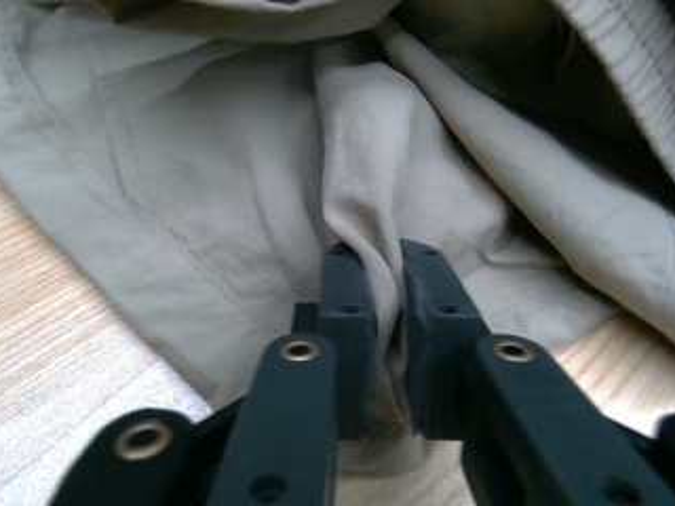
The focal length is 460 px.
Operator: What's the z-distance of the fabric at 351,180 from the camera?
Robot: Around 3.8 inches.
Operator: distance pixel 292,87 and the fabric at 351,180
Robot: Around 2.9 inches.
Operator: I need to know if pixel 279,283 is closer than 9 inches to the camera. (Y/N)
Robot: Y.
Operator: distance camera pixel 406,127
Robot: Around 4.2 inches.
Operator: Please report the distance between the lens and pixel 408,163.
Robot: Around 4.4 inches.
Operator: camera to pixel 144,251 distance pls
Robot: Around 4.3 inches.
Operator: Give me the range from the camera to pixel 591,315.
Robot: Around 4.2 inches.
